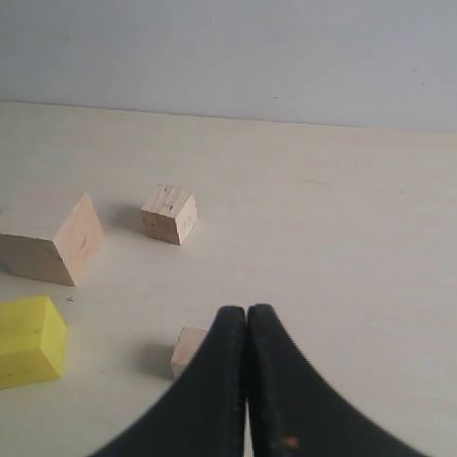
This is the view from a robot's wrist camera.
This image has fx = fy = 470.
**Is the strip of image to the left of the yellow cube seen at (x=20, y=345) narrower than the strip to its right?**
yes

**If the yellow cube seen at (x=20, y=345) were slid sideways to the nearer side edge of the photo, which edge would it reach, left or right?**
left

